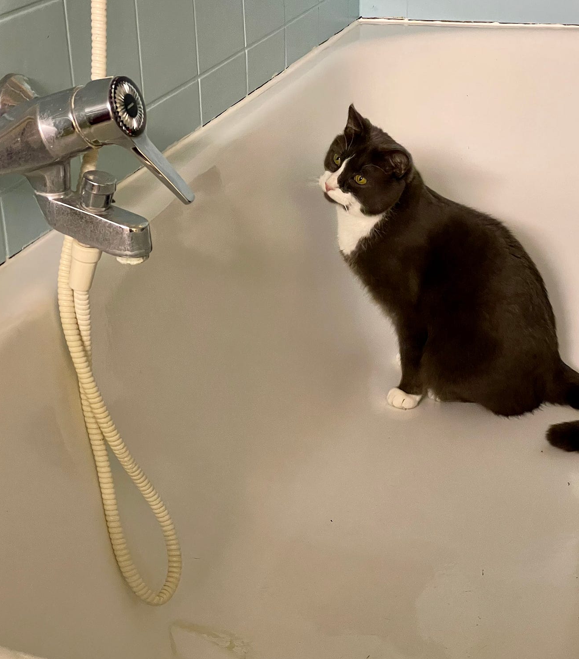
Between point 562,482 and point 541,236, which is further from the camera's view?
point 541,236

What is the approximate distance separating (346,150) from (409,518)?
570 millimetres

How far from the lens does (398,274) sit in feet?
3.98

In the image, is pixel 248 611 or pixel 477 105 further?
pixel 477 105

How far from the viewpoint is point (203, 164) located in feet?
3.48

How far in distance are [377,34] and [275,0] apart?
33 cm

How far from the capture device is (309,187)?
1.34m

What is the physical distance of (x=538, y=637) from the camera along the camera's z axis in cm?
89

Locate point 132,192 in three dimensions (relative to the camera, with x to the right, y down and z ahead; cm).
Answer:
(-19, -17, 95)

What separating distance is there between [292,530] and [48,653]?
0.46m

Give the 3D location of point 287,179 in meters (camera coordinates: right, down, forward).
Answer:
(0.00, -0.25, 1.28)

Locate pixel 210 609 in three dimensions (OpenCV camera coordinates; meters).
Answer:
(-0.10, 0.34, 0.92)

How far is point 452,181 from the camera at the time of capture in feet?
4.87

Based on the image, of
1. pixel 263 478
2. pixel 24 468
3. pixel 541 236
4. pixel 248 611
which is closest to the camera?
pixel 24 468

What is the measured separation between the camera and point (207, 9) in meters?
1.09

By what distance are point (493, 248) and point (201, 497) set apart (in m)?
0.59

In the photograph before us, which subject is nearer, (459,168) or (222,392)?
(222,392)

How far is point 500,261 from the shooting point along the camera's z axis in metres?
1.20

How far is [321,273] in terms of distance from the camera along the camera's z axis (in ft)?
4.51

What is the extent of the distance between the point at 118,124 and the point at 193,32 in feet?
1.74

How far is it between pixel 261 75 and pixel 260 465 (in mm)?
658

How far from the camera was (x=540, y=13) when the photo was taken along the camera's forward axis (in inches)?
61.6

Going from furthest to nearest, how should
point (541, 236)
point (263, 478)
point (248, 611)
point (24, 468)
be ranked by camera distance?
point (541, 236) → point (263, 478) → point (248, 611) → point (24, 468)
